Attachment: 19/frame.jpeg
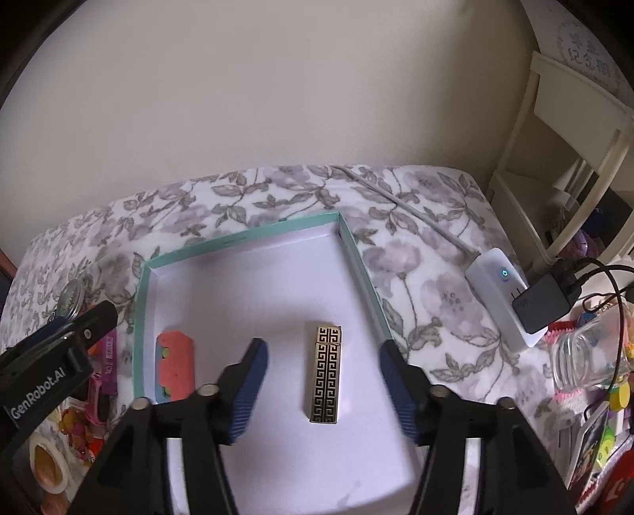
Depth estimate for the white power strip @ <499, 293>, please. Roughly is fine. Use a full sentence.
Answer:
The camera sees the white power strip @ <499, 293> at a depth of 198 mm.
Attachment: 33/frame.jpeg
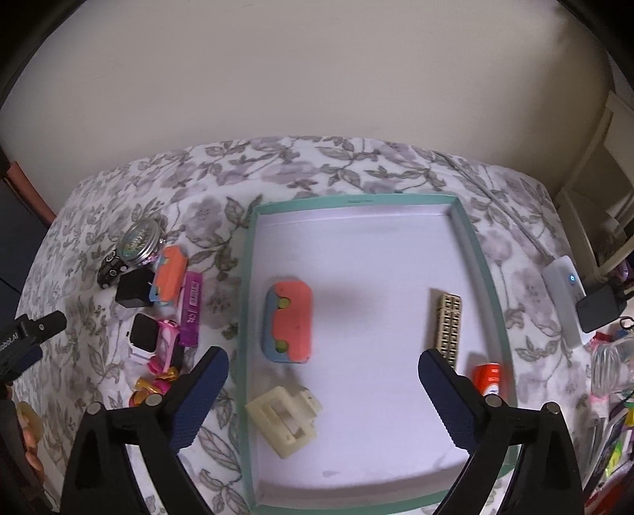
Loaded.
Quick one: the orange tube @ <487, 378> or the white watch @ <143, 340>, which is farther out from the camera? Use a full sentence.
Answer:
In terms of distance to the camera, between the white watch @ <143, 340> and the orange tube @ <487, 378> the larger belongs to the white watch.
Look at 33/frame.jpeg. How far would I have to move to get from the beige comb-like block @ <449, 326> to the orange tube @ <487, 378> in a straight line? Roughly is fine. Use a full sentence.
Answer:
The distance separating the beige comb-like block @ <449, 326> and the orange tube @ <487, 378> is roughly 61 mm.
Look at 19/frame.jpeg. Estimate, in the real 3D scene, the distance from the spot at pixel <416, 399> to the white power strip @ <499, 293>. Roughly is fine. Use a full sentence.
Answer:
Going straight from the spot at pixel <416, 399> to the white power strip @ <499, 293> covers 199 mm.
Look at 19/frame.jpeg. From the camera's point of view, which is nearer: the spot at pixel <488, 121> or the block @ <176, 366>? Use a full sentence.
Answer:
Measured from the camera, the closer of the spot at pixel <488, 121> and the block @ <176, 366> is the block @ <176, 366>.
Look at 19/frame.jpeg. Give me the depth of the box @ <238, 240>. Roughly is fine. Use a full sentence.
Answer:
The distance between the lens and the box @ <238, 240> is 243 mm.
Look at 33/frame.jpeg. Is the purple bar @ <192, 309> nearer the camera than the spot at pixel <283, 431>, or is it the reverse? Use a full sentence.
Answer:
Depth-wise, of the purple bar @ <192, 309> and the spot at pixel <283, 431>, the nearer is the spot at pixel <283, 431>.
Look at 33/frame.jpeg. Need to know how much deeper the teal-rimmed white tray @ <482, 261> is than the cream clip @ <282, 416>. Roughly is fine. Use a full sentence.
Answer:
The extra depth of the teal-rimmed white tray @ <482, 261> over the cream clip @ <282, 416> is 46 mm.
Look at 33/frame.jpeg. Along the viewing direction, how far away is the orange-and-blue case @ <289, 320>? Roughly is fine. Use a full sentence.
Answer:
The camera's distance to the orange-and-blue case @ <289, 320> comes out to 196 mm.
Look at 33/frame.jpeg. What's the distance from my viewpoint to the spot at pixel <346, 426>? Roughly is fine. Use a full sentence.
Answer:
The camera depth at the spot at pixel <346, 426> is 173 mm.
